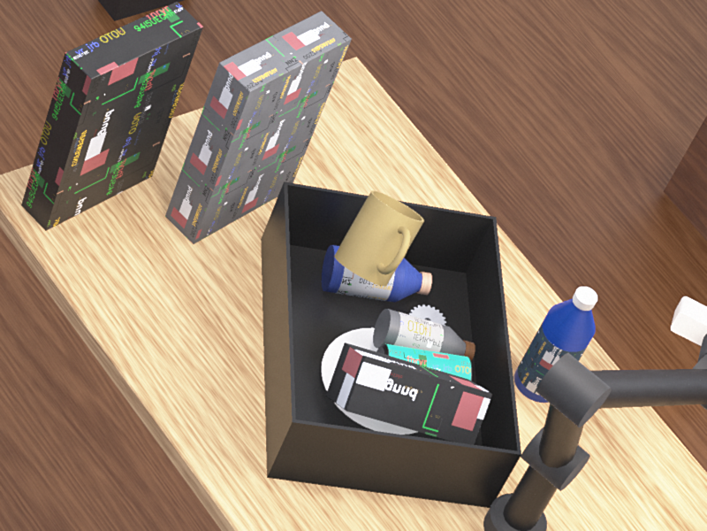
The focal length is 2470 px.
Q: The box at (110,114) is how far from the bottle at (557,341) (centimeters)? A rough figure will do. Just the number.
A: 65
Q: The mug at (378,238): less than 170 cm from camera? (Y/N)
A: N.
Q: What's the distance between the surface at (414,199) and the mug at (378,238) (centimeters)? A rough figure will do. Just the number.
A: 30
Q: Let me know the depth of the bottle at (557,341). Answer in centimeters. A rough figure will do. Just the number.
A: 326
